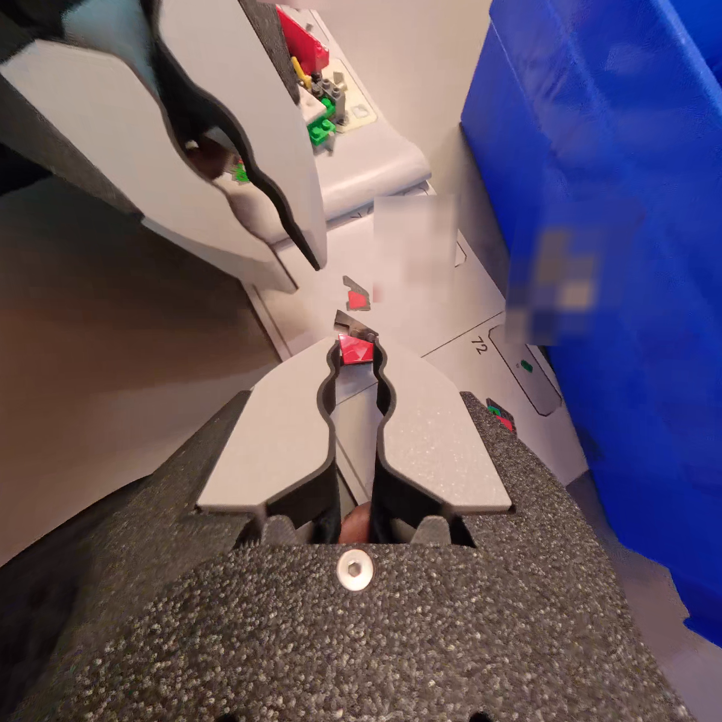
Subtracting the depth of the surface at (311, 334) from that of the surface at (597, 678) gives -4.6 in.
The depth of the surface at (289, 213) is 4.4 in.
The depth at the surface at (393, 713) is 1.5 in.
